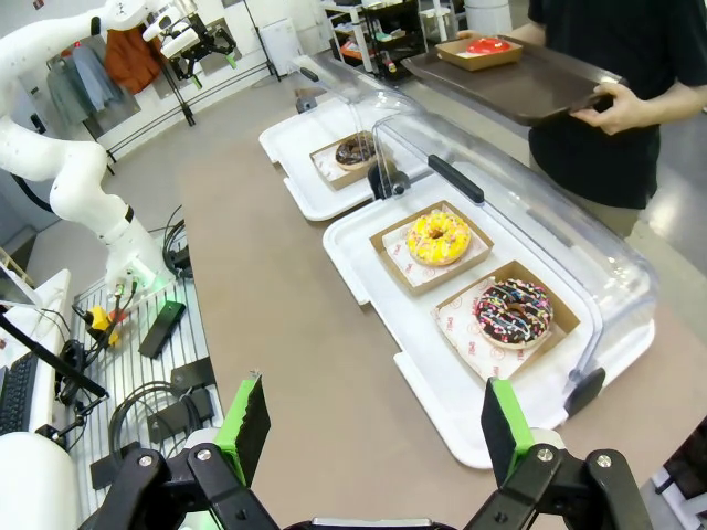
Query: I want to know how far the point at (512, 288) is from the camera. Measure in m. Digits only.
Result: 0.474
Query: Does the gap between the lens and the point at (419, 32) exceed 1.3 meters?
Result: yes
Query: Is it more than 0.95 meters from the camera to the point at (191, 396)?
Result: no
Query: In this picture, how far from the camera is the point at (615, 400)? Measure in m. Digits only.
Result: 0.385
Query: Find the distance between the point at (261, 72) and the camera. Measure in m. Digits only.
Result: 3.795
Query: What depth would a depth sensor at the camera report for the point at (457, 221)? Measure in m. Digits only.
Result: 0.582
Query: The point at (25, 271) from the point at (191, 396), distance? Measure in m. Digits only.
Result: 3.421
